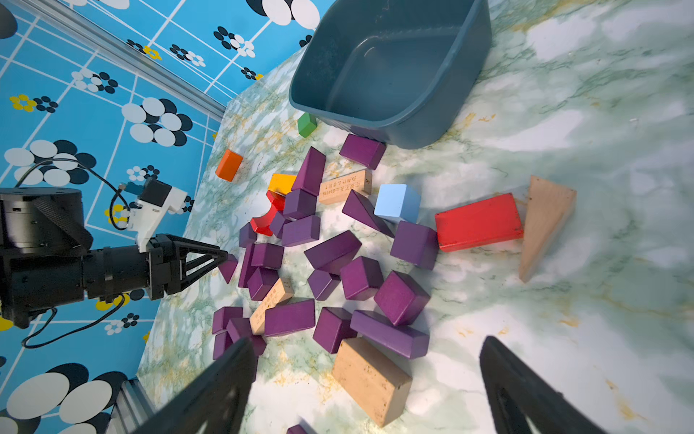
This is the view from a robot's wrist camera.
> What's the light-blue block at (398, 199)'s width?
approximately 4cm
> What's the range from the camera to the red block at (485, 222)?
approximately 19cm
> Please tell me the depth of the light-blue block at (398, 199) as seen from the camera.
approximately 22cm
